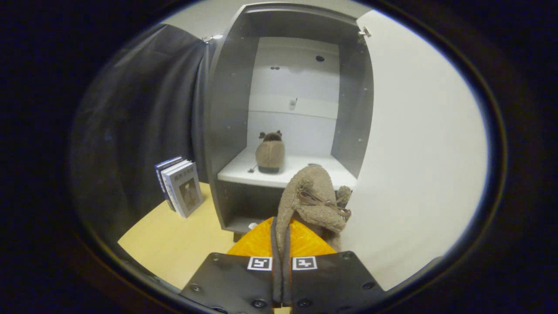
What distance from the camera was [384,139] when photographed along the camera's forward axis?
215 mm

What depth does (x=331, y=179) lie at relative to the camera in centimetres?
33.0

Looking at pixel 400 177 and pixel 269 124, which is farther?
pixel 269 124

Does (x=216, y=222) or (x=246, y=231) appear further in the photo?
(x=216, y=222)

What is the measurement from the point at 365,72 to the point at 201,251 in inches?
31.83

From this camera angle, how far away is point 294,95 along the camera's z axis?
47.3cm

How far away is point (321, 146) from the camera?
54.2cm

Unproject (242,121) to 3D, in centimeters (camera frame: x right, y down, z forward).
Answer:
(-13.4, -15.5, 44.5)

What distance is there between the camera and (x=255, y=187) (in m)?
0.597

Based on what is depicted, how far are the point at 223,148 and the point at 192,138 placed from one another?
2.467 ft

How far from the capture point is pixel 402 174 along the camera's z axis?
169mm

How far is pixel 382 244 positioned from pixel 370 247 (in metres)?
0.040

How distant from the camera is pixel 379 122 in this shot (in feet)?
0.739

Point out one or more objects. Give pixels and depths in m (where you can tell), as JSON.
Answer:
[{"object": "tan fuzzy shoe", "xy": [311, 196]}, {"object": "light wooden tabletop", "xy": [183, 240], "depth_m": 0.361}, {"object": "open grey shoe cabinet", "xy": [226, 131], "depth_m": 0.327}, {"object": "dark curtain", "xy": [139, 122]}, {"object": "white cabinet door", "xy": [418, 152]}]

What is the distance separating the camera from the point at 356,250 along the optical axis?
24.1 cm

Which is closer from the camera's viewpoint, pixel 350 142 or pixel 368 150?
pixel 368 150

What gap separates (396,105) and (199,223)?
744mm

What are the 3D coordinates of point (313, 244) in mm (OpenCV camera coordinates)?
(23, 72, 91)
